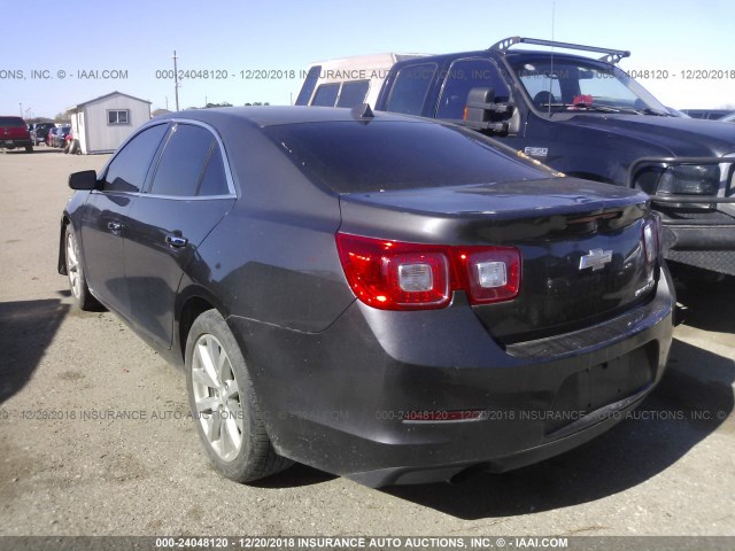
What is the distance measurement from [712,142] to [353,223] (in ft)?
10.2

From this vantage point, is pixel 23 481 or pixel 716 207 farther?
pixel 716 207

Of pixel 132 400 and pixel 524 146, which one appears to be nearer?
pixel 132 400

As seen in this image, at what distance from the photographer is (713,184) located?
177 inches

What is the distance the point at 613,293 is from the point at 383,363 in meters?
1.11

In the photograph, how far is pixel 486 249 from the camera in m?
2.42

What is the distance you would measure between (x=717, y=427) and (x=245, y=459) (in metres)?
2.47

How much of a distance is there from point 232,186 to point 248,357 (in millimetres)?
836

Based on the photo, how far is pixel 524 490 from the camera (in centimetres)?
303

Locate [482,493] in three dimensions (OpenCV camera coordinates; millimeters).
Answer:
(505, 953, 3023)

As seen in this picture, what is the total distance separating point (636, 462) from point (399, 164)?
5.91 feet

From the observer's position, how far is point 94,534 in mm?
2725

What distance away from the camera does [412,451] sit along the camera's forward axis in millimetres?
2402

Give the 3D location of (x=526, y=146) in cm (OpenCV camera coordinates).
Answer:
(124, -100, 537)

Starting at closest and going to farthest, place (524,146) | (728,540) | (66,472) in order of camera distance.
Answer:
(728,540)
(66,472)
(524,146)

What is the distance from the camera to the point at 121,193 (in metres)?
4.36

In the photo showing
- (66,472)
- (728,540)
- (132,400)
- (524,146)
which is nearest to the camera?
(728,540)

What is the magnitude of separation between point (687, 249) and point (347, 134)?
2.37 metres

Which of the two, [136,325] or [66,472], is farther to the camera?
[136,325]

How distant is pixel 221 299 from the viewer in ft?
9.62

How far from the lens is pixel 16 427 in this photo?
3635 mm

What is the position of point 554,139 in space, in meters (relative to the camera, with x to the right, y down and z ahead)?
(1.39, -1.02, 5.16)

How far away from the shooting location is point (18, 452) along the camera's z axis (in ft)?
11.1
